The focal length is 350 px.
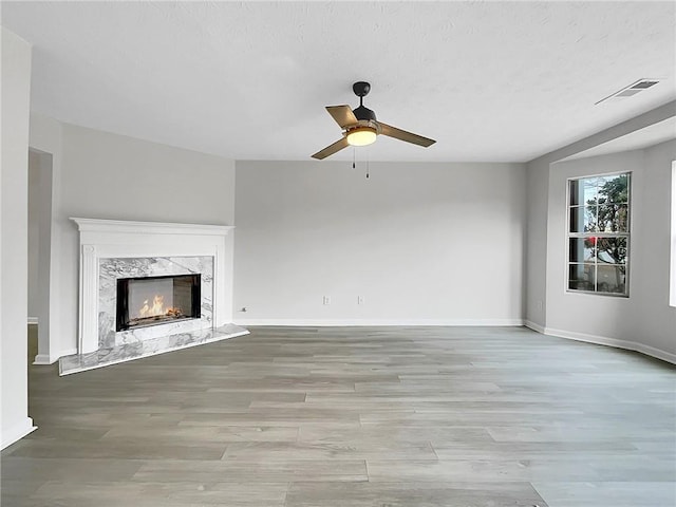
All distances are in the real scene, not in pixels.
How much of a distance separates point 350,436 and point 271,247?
11.9 feet

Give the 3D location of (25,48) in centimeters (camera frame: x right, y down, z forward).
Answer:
(-202, -133, 226)

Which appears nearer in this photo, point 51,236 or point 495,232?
point 51,236

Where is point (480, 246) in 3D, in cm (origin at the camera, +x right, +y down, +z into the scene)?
(222, -11, 548)

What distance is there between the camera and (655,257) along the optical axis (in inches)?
159

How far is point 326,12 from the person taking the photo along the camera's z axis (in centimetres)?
195

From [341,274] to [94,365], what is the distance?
129 inches

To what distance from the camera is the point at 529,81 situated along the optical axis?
2.76 metres

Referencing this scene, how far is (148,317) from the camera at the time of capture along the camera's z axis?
4.55 metres

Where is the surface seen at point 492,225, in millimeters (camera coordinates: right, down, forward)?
(2419, -438, 5469)

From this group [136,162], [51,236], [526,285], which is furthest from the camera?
[526,285]

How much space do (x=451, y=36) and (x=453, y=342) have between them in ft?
11.5

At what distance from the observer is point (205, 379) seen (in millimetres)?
3229

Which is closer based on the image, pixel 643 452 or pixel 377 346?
pixel 643 452

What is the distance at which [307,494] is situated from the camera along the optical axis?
5.67 feet

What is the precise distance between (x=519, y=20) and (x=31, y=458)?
3761 millimetres

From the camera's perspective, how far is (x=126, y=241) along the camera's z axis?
13.8 ft

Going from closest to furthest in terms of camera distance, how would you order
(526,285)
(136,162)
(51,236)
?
(51,236) < (136,162) < (526,285)

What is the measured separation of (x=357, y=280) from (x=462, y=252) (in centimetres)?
169

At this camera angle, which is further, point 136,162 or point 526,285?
point 526,285

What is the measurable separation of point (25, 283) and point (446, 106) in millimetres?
3535

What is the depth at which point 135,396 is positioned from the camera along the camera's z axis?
2.85m

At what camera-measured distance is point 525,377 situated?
3322mm
